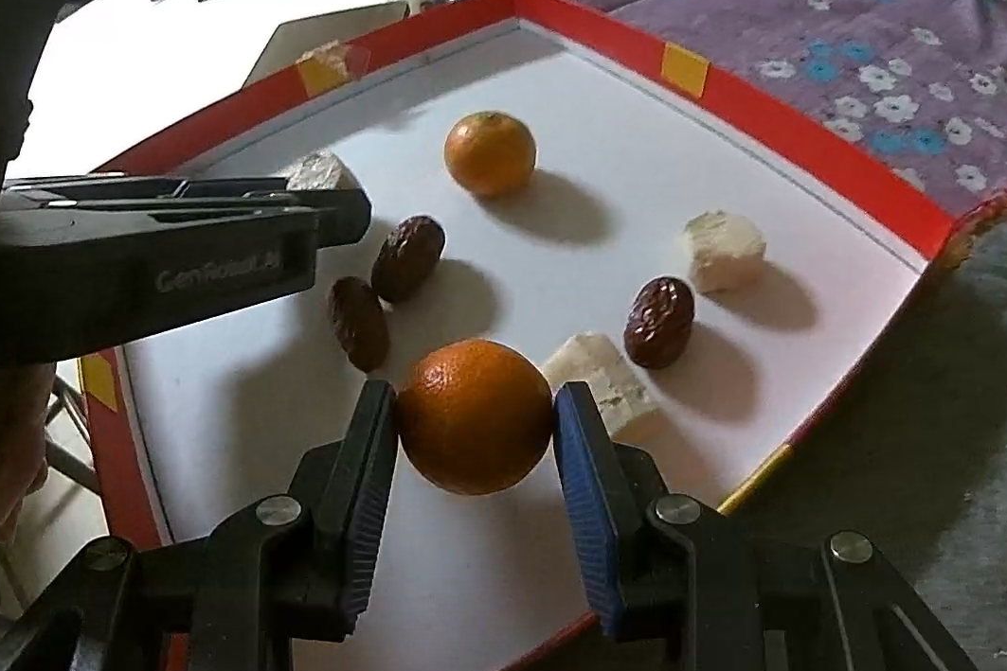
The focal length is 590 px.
Question: With respect to the camera, is the orange @ (x=472, y=406) moved farther or closer when it's brought to the brown fruit @ (x=356, y=316)?
Answer: farther

Question: Is the purple flowered cloth @ (x=930, y=73) to the left or right of the brown fruit @ (x=356, y=316) in the image?
Answer: right

Question: Using the purple flowered cloth @ (x=930, y=73) as the baseline, is the brown fruit @ (x=356, y=316) closer to the camera or farther from it?
Answer: closer

Question: Which way along the image's horizontal axis does the purple flowered cloth @ (x=930, y=73) need to go to meet the orange @ (x=472, y=406)? Reply with left or right.
Answer: left

Question: width of the orange @ (x=472, y=406) less than 1.2 centimetres? Write 1 for yes and 0 for no.
Answer: 0

Question: Which way in the image, up or down, should the robot move the orange @ (x=472, y=406) to put it at the purple flowered cloth @ (x=930, y=73)?
Answer: up

Question: Regarding the picture, is the purple flowered cloth @ (x=930, y=73) down or up from the brown fruit @ (x=356, y=316)?
Answer: up

